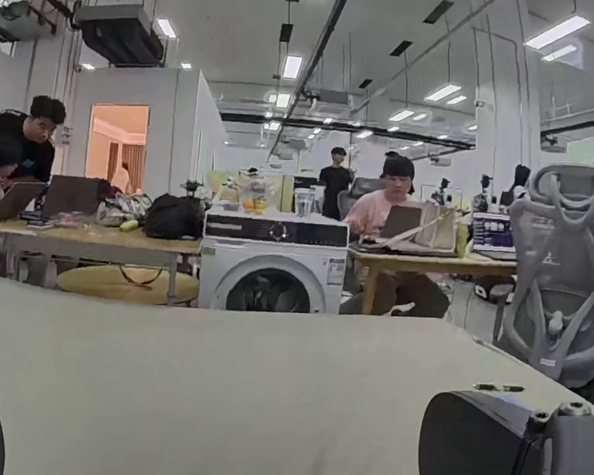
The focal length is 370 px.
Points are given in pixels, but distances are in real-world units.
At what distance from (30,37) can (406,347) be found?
6720 mm

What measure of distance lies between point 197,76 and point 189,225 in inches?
216.57

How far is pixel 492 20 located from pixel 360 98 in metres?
3.884

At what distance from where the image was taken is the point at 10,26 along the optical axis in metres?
3.882

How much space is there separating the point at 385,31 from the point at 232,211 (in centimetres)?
827.8

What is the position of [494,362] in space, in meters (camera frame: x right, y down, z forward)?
(0.526, 0.322, 0.873)

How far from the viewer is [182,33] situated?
753.5 cm

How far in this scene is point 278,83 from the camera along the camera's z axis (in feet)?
27.356

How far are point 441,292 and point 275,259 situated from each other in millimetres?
1243

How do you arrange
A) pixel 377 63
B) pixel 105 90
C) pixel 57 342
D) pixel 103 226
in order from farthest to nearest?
pixel 377 63
pixel 105 90
pixel 103 226
pixel 57 342

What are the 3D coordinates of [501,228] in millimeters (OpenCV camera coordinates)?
(1122, -30, 1876)

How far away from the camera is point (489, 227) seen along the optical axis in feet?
6.130

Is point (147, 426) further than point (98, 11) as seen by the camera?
No

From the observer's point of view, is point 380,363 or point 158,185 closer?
point 380,363

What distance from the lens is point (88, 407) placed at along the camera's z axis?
473 millimetres

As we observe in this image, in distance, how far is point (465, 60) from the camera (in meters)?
6.973

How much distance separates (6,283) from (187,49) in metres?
8.245

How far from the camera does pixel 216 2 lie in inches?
264.65

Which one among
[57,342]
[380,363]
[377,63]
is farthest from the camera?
[377,63]

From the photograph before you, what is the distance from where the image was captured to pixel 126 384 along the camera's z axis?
1.892 feet

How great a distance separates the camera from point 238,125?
318.27 inches

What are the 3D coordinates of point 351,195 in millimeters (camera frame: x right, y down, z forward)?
(390, -289, 2616)

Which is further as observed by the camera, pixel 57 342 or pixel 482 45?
pixel 482 45
